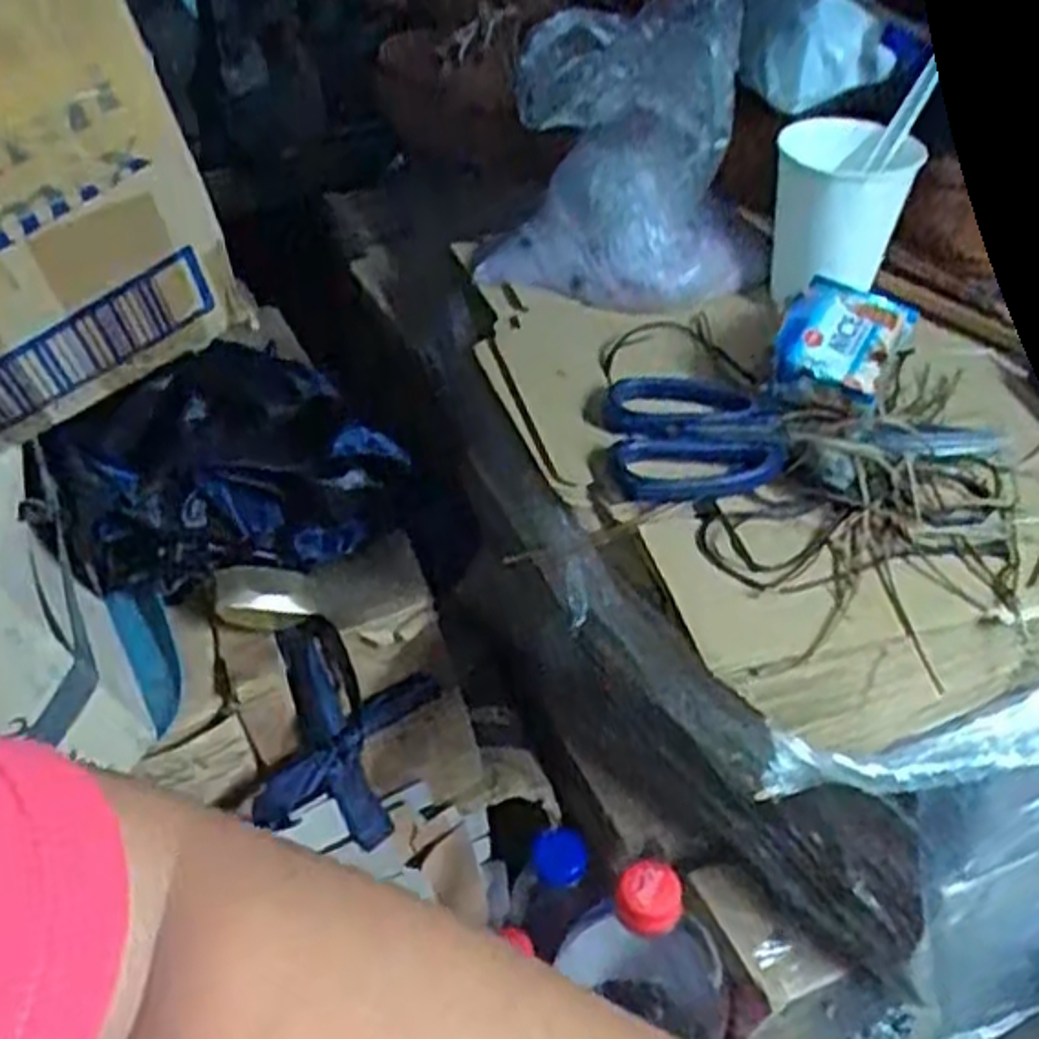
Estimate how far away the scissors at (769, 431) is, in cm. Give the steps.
Opposite edges: (606, 450), (1001, 450)
Physical size across the line of sight: about 17.8 cm
Size in the image = 1001 - 606 = 395 px
Focal length: about 1110 px
Depth = focal length * physical size / size in the image = 1110 * 17.8 / 395 = 50.0 cm
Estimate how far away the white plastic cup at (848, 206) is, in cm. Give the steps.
Opposite edges: (852, 117), (852, 288)
Physical size across the line of sight: about 8.8 cm
Size in the image = 288 - 117 = 171 px
Depth = focal length * physical size / size in the image = 1110 * 8.8 / 171 = 57.1 cm
